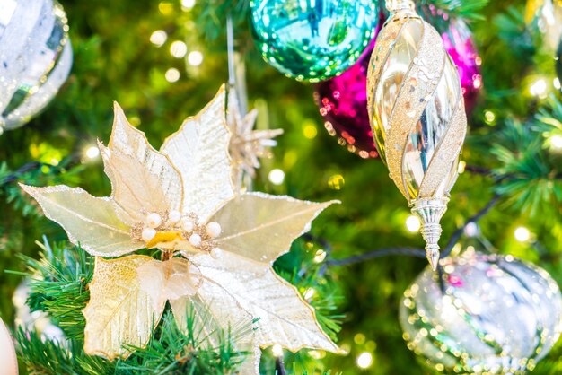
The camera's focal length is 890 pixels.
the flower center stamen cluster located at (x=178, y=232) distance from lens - 48.8cm
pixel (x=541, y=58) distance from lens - 68.8cm
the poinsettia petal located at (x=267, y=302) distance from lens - 50.5cm
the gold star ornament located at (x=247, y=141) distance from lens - 63.1cm
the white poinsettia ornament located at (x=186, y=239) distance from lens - 49.4cm
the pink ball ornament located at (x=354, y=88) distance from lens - 56.9cm
